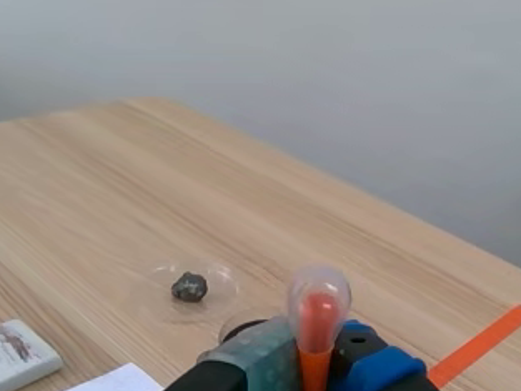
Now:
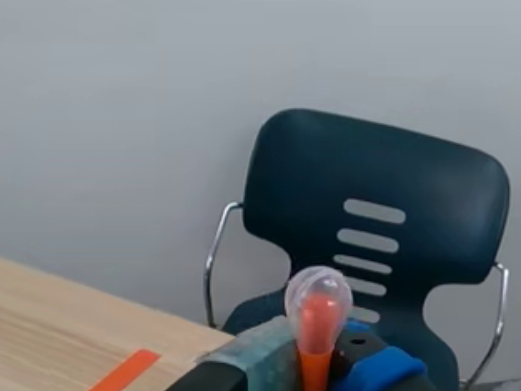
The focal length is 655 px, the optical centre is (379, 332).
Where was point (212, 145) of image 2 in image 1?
out of view
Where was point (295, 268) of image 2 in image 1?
out of view
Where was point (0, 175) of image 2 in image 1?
[373, 139]
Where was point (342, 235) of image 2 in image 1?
out of view
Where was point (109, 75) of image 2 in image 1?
[479, 56]
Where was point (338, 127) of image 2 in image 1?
out of view
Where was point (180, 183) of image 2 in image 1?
out of view
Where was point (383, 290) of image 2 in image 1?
out of view
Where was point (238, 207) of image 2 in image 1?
out of view
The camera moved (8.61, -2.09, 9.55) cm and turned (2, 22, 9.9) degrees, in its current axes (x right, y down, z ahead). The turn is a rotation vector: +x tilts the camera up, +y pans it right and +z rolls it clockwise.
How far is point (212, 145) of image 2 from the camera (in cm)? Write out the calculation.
In image 1: out of view, so can't triangulate
Estimated depth ≈ 117.3 cm
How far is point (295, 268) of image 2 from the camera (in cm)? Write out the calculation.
In image 1: out of view, so can't triangulate
Estimated depth ≈ 122.3 cm
